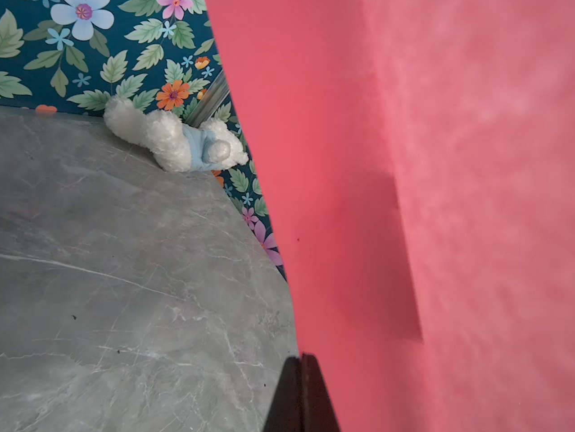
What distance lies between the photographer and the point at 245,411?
0.491 meters

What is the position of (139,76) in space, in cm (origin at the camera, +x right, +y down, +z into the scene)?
(-30.3, -27.1, 62.8)

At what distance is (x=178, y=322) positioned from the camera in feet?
1.635

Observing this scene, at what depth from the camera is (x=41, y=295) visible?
394mm

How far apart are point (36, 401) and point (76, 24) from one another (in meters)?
0.488

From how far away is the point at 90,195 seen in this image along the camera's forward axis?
515 mm

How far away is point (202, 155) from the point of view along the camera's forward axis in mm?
661

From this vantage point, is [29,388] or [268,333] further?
[268,333]

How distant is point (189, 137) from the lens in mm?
632

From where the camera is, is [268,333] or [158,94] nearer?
[268,333]

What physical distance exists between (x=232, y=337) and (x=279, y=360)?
111 millimetres

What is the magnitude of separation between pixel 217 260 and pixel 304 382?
0.572m

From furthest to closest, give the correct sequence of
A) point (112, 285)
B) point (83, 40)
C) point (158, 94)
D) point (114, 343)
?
point (158, 94) > point (83, 40) > point (112, 285) > point (114, 343)

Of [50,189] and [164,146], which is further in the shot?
[164,146]

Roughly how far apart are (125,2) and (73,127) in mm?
228

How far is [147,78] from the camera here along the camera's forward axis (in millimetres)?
644

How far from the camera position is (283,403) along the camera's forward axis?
7.6cm

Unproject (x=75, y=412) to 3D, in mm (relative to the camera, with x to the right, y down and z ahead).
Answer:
(-230, 200, 356)

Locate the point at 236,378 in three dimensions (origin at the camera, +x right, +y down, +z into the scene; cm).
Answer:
(-8.2, 24.6, 51.2)

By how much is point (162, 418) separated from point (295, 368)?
412 mm

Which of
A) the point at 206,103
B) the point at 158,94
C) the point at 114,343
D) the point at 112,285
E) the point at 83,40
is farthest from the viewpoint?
the point at 206,103

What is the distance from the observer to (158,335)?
0.467 metres

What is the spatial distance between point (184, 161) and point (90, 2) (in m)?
0.279
